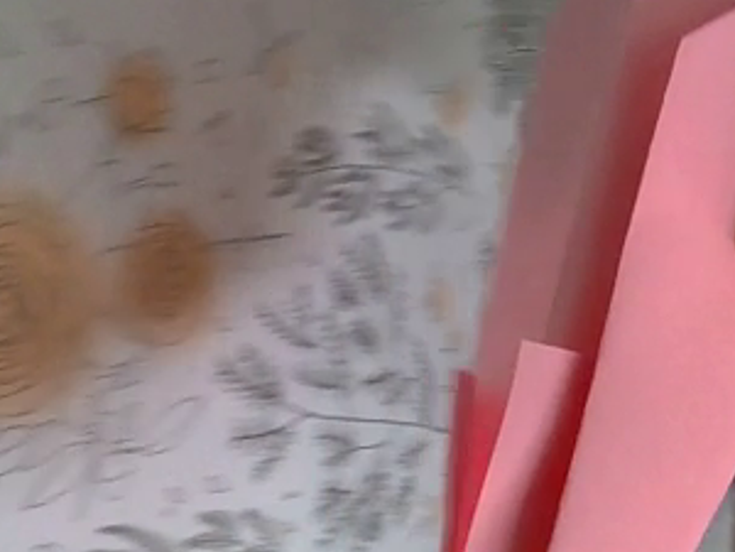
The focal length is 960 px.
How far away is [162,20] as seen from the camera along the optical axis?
0.678 feet

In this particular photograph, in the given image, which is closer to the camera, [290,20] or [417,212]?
[290,20]

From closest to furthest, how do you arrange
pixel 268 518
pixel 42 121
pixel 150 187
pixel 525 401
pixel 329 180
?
pixel 525 401 < pixel 42 121 < pixel 150 187 < pixel 268 518 < pixel 329 180

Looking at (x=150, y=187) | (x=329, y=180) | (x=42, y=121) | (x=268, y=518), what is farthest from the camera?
(x=329, y=180)

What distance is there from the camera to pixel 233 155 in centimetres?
22.5

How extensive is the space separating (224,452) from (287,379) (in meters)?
0.029

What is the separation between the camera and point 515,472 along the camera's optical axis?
11.8 centimetres

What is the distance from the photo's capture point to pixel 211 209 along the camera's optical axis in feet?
0.716

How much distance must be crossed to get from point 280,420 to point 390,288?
0.063 m

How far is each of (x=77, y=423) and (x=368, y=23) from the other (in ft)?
0.479

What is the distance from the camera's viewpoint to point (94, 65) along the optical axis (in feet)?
0.625

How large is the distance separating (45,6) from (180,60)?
0.118 feet

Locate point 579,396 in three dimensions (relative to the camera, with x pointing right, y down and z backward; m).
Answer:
(0.027, 0.016, -0.122)

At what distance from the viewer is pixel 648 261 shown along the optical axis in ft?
0.415

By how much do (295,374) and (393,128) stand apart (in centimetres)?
8.4

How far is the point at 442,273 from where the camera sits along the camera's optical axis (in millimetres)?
310

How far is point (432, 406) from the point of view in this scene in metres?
0.304

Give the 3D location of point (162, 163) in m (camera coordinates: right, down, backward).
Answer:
(-0.044, -0.024, -0.206)

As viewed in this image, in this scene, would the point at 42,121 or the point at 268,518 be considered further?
the point at 268,518

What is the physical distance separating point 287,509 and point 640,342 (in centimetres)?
13.8

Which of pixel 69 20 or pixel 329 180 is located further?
pixel 329 180

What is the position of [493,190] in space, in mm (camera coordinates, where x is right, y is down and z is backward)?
(45, -30, -343)

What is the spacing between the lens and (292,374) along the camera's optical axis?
9.54 inches
